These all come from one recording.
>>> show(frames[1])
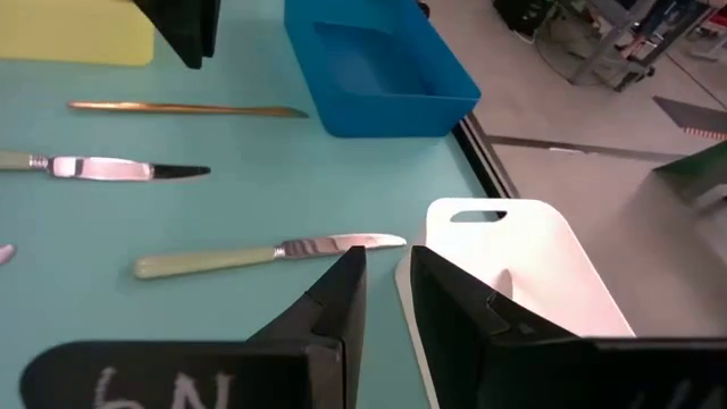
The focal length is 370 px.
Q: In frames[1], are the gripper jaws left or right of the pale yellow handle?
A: Right.
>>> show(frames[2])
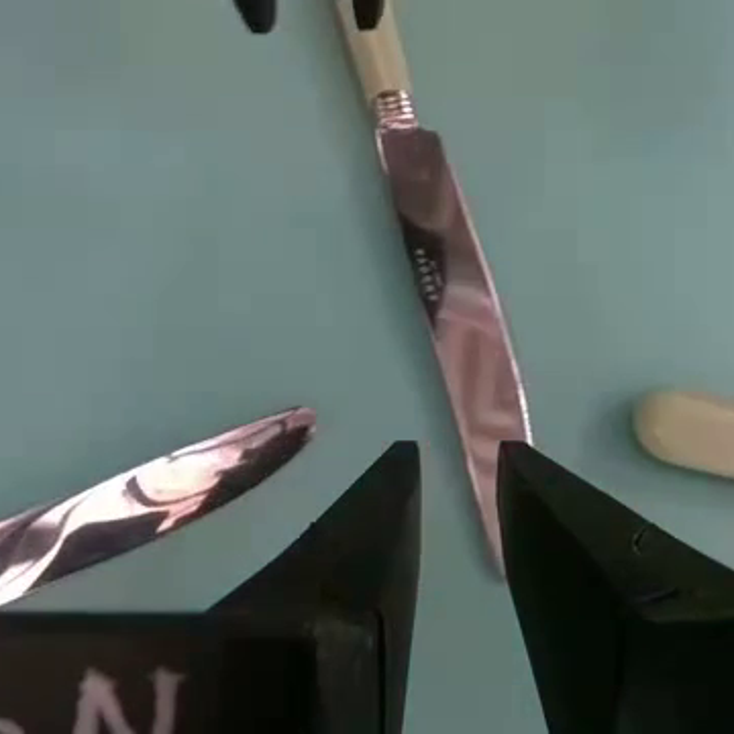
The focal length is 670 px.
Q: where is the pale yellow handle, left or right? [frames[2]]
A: Right.
